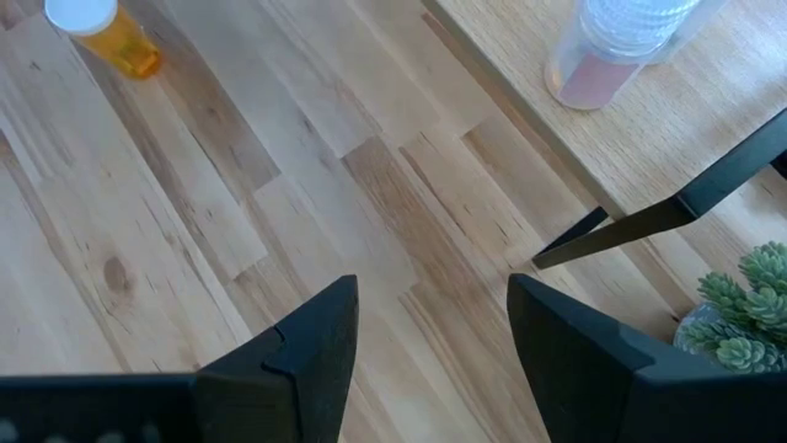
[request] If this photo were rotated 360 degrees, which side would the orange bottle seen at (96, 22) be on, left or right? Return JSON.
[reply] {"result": "left"}
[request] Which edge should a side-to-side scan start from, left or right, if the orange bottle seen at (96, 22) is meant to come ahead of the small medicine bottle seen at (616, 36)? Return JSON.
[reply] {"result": "left"}
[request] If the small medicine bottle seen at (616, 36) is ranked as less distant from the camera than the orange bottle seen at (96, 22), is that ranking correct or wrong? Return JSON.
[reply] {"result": "correct"}
